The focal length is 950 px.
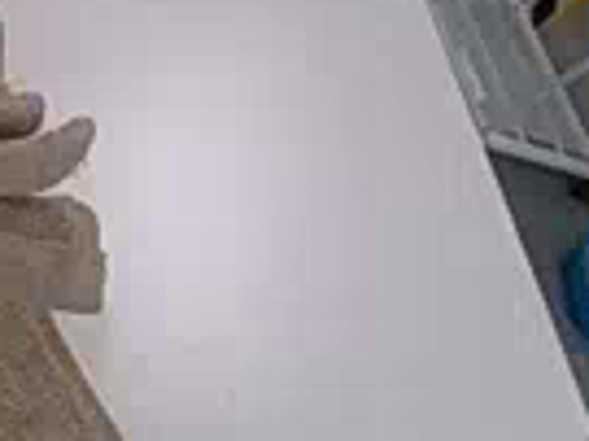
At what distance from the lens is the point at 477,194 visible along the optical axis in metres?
0.51

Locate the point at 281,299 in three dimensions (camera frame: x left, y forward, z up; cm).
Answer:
(0.7, 38.5, -3.1)

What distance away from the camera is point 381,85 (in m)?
0.52

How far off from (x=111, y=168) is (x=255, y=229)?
0.07m

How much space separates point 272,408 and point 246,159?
11.5 centimetres

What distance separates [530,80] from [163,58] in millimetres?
2125

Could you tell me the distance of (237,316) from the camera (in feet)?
1.20

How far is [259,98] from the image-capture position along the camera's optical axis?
1.464 ft

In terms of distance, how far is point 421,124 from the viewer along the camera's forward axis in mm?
519

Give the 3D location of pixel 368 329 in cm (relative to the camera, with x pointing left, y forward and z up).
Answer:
(-2.7, 40.7, -4.4)

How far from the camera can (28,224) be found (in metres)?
0.27

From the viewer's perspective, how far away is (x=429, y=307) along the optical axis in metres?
0.44

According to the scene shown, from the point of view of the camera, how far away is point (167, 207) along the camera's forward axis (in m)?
0.37

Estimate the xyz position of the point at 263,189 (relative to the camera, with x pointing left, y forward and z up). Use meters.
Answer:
(0.015, 0.414, 0.013)

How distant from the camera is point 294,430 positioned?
0.35 metres
